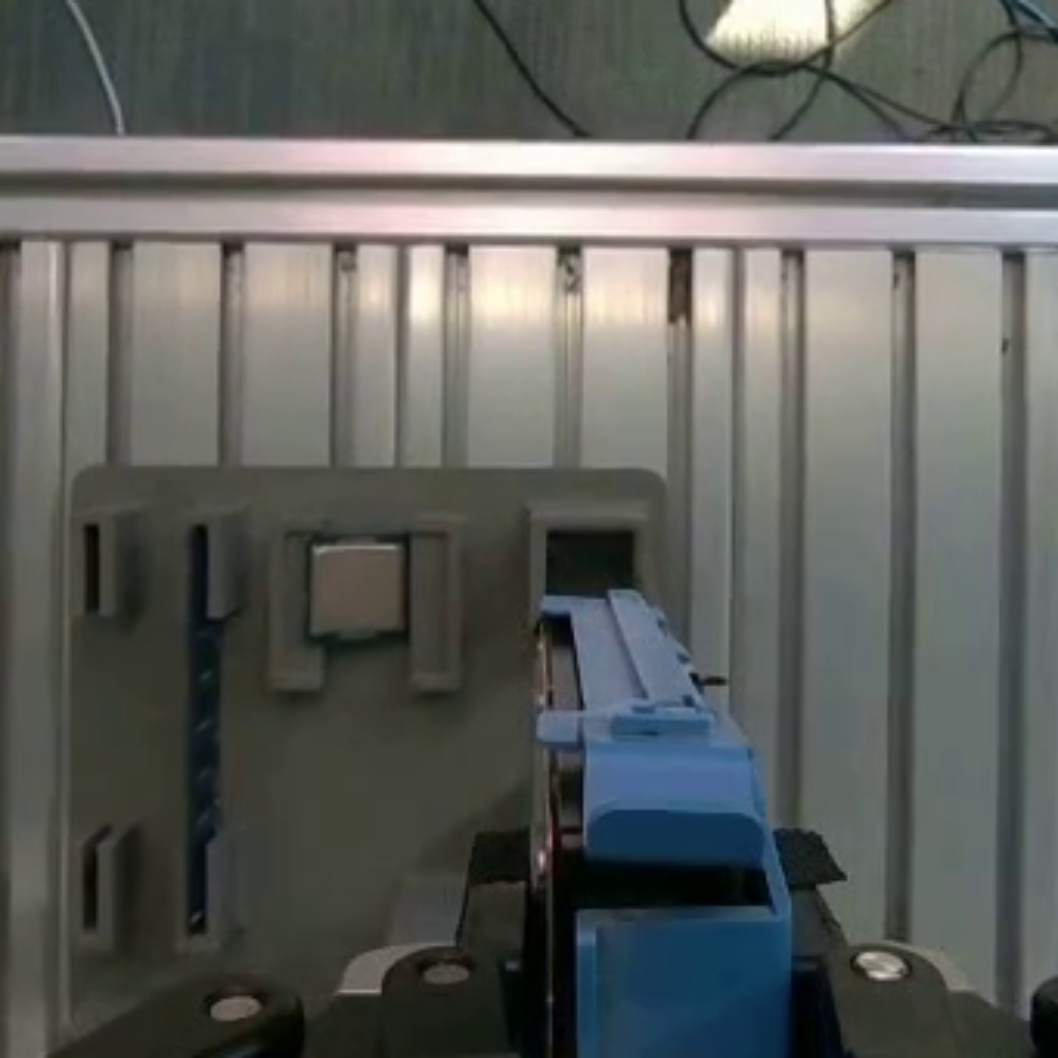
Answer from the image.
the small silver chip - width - 0.03 m
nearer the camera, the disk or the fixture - the disk
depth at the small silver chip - 0.42 m
